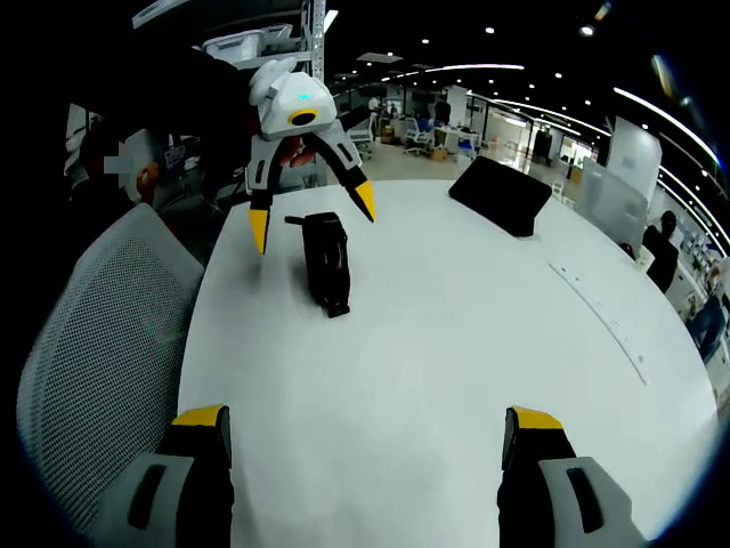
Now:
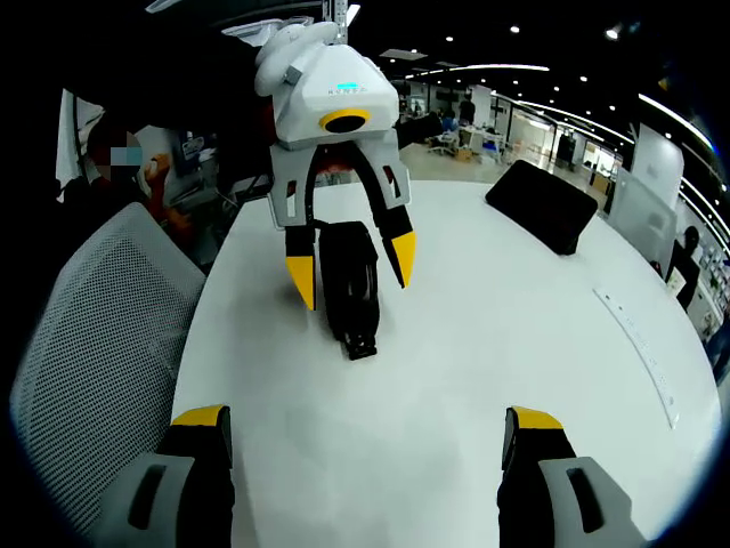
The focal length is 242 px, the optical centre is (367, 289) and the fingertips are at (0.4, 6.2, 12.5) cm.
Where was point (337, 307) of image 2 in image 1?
[316, 275]
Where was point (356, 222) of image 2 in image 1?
[329, 212]
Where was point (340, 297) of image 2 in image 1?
[318, 266]
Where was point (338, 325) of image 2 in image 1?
[318, 292]
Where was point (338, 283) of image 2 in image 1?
[316, 256]
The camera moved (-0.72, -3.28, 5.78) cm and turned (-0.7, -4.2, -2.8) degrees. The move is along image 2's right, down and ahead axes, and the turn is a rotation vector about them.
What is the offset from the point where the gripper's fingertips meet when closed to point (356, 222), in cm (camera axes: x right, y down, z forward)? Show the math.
Same point in image 1: (329, 212)
Lens distortion: too large to triangulate
Estimated depth ≈ 22.7 cm
Right of the camera ≈ -1.0 cm
Down from the camera ≈ -6.6 cm
From the fingertips = (right, down, depth) - fingertips = (-1.0, -6.6, 22.7) - (0.4, 6.2, 12.5) = (-1.4, -12.8, 10.2) cm
Between the fingers? no
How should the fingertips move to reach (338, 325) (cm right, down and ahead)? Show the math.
Same point in image 1: (318, 292)
Lens distortion: small
Without the rotation = (318, 292) rotated by (0.7, 4.2, 2.8) degrees = (336, 287)
Parallax in y = 287 - 325 = -38 px
Pixels from centre = 287 - 289 = -2 px
Depth = (focal length * move down - pixels from centre * move ahead) / parallax = (242 * (-3.28) - (-2) * 5.78) / (-38) = (-793.76 - (-11.56)) / (-38) = -782.2 / (-38) = 20.6 cm
Right of the camera = (x - centre x) * depth / focal length = (338 - 367) * 20.6 / 242 = -2.5 cm
Down from the camera = (y - centre y) * depth / focal length = (325 - 289) * 20.6 / 242 = 3.1 cm
From the fingertips = (right, down, depth) - fingertips = (-2.5, 3.1, 20.6) - (0.4, 6.2, 12.5) = (-2.9, -3.1, 8.1) cm
Between the fingers? no
